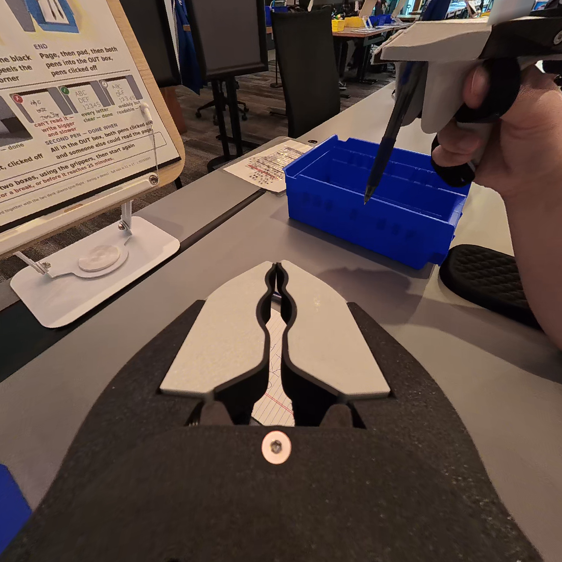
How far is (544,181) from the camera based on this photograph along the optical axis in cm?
20.0

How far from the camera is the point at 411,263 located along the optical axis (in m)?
0.41

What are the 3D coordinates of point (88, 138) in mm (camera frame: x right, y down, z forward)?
(-221, -163, 274)

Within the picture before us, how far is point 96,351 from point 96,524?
1.128ft

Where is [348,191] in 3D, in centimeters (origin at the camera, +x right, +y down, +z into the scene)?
(10.5, -13.9, 37.5)

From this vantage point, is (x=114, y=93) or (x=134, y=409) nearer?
(x=134, y=409)

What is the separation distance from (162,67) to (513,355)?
1.21 metres

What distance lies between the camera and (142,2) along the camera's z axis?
71.0 centimetres

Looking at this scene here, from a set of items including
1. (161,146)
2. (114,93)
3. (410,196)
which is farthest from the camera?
(410,196)

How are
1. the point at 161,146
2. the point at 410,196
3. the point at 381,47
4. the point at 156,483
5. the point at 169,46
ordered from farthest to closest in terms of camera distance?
the point at 169,46
the point at 410,196
the point at 161,146
the point at 381,47
the point at 156,483

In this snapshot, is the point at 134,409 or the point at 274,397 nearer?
the point at 134,409

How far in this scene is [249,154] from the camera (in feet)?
2.33

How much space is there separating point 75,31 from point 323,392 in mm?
414

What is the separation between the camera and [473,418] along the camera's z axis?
0.870 ft

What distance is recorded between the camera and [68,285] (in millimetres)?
375

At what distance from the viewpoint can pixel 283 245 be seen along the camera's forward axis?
0.45 metres

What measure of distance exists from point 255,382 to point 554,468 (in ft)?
1.17

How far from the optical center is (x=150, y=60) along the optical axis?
798mm

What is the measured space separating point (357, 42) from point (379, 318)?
4772 millimetres

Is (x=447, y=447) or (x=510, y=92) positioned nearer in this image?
(x=447, y=447)

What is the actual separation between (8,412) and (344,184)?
0.67m

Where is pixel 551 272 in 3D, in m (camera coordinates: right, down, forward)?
(0.274, -0.009, 0.246)

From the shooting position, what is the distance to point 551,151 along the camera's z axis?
18.1 cm
